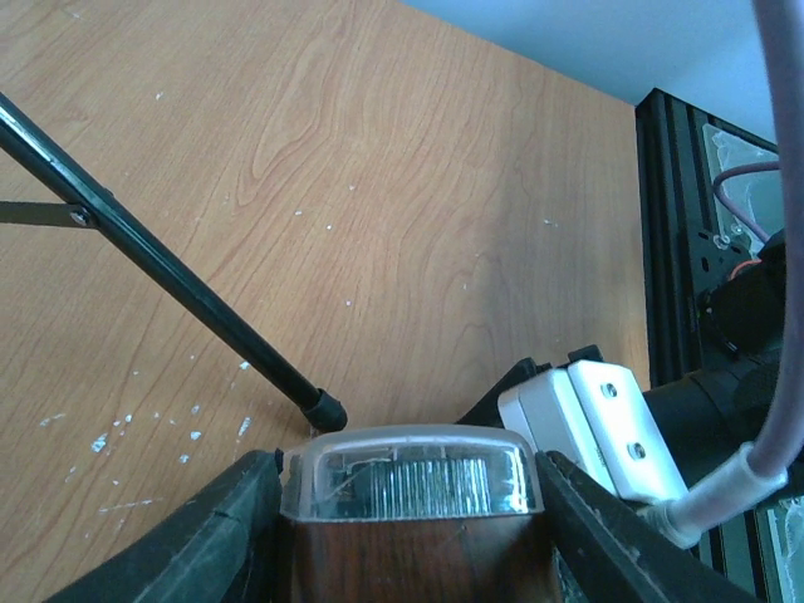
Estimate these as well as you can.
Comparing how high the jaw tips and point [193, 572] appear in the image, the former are higher.
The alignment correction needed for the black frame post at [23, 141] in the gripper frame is 12.3 centimetres to the left and 5.3 centimetres up.
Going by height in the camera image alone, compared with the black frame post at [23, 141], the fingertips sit lower.
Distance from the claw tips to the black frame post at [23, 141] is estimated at 16.2 centimetres.
